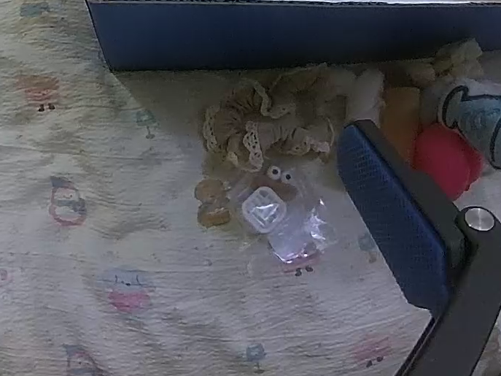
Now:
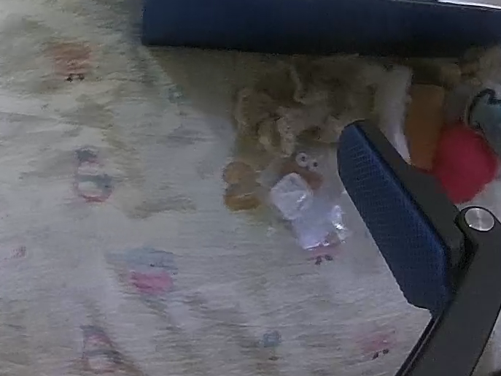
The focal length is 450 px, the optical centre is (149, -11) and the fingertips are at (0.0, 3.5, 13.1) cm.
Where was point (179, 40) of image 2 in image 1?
[142, 65]
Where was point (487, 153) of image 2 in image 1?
[467, 151]
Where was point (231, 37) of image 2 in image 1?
[192, 58]
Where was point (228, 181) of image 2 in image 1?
[201, 198]
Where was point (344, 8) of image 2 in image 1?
[304, 20]
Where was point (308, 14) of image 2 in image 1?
[267, 29]
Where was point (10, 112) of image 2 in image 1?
out of view
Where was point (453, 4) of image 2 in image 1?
[417, 4]
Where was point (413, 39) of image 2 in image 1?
[381, 43]
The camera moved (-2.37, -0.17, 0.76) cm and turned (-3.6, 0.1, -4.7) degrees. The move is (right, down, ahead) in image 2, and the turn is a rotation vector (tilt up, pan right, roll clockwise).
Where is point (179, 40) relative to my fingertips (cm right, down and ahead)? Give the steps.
In image 1: (142, 65)
Lens distortion: small
With the camera's turn undone = (142, 65) rotated by (3.6, -0.1, 4.7) degrees = (136, 35)
Shift in x = 136 − 179 = -43 px
Pixels from centre = 136 − 149 = -13 px
Depth = (focal length × move right − pixels from centre × move ahead) ÷ shift = (450 × (-2.37) − (-13) × 0.76) ÷ (-43) = (-1066.5 − (-9.88)) ÷ (-43) = -1056.62 ÷ (-43) = 24.6 cm
Right of the camera = (x − centre x) × depth ÷ focal length = (179 − 149) × 24.6 ÷ 450 = 1.6 cm
Down from the camera = (y − centre y) × depth ÷ focal length = (40 − (-11)) × 24.6 ÷ 450 = 2.8 cm
Offset = (right, down, depth) − fingertips = (1.6, 2.8, 24.6) − (0.0, 3.5, 13.1) = (1.6, -0.7, 11.5) cm
Would closing now pinch that exact spot? no
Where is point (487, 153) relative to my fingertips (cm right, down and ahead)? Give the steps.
In image 1: (467, 151)
Lens distortion: too large to triangulate
Depth ≈ 18.5 cm
Right of the camera ≈ 18.7 cm
Down from the camera ≈ 9.1 cm
Offset = (right, down, depth) − fingertips = (18.7, 9.1, 18.5) − (0.0, 3.5, 13.1) = (18.7, 5.6, 5.4) cm
Would closing now pinch that exact spot? no
